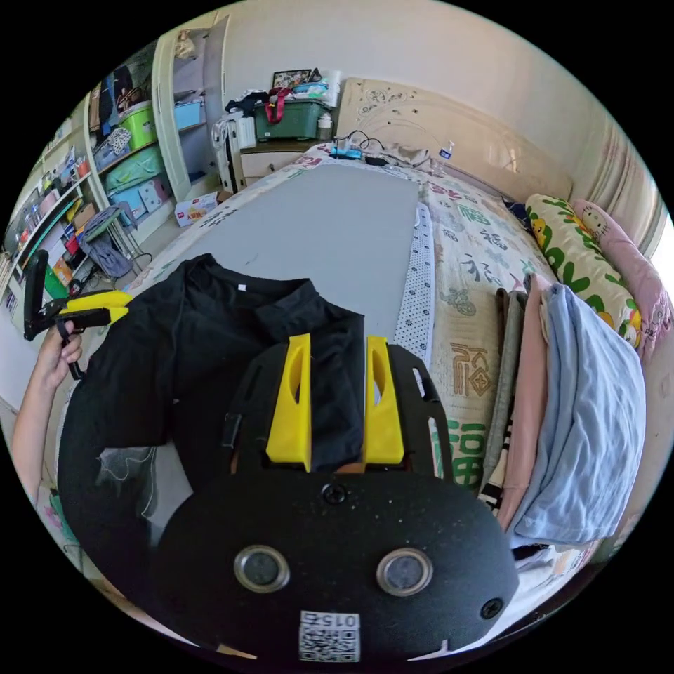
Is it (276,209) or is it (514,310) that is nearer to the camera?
(514,310)

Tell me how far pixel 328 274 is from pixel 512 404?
399 mm

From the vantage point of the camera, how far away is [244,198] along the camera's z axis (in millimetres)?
579

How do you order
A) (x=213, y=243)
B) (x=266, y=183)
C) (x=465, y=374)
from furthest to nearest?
(x=266, y=183) > (x=213, y=243) > (x=465, y=374)

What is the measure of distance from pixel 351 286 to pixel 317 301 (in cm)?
10.1

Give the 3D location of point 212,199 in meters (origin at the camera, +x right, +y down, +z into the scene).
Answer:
(-1.180, -1.346, 1.336)

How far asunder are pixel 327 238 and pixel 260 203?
33.4 cm

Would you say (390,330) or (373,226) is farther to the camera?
(373,226)

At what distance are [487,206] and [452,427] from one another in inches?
54.32

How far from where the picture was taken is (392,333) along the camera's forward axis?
0.317 meters

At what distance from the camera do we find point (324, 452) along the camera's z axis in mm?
203

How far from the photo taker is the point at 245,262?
1.246 ft

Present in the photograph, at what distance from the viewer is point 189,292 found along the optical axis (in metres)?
0.310

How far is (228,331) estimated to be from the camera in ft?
0.938

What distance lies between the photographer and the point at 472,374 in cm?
29.5

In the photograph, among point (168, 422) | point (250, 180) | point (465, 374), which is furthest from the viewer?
point (250, 180)

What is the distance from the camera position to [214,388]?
23.2 centimetres

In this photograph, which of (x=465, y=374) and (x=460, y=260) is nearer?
(x=465, y=374)

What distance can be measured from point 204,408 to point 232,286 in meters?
0.221

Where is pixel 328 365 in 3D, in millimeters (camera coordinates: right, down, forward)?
(-12, 26, 243)

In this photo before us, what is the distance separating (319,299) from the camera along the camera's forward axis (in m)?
0.289

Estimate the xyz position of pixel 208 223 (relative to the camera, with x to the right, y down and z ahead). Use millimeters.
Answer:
(-421, -390, 492)

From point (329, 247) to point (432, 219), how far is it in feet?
1.457
